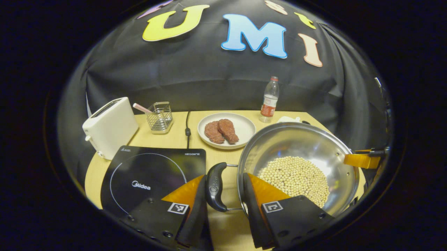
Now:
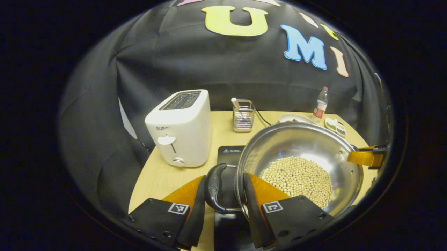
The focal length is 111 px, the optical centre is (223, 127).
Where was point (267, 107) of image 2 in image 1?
[202, 107]
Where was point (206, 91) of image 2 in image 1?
[125, 98]
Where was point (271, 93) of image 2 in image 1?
[204, 91]
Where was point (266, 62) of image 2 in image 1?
[197, 58]
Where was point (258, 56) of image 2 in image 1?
[187, 53]
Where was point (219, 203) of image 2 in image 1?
on the gripper
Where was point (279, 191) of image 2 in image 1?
on the gripper
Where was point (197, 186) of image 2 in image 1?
on the gripper
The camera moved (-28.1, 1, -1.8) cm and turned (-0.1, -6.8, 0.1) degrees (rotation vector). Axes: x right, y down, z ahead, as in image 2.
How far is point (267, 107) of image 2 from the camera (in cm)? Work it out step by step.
In image 1: (202, 107)
Lens distortion: too large to triangulate
Depth ≈ 56.9 cm
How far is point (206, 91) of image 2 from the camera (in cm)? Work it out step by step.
In image 1: (125, 98)
Lens distortion: too large to triangulate
Depth ≈ 35.1 cm
